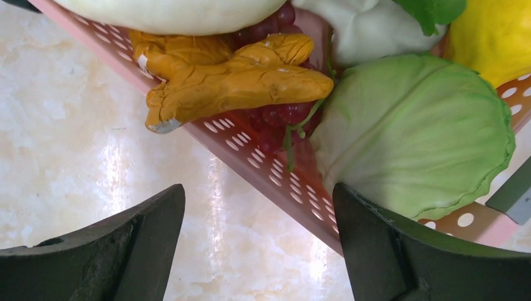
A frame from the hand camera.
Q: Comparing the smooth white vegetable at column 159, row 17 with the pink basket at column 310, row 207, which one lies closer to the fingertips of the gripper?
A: pink basket
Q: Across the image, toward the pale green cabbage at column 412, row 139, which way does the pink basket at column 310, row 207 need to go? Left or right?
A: right
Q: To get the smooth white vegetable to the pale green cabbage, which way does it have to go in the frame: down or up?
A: down
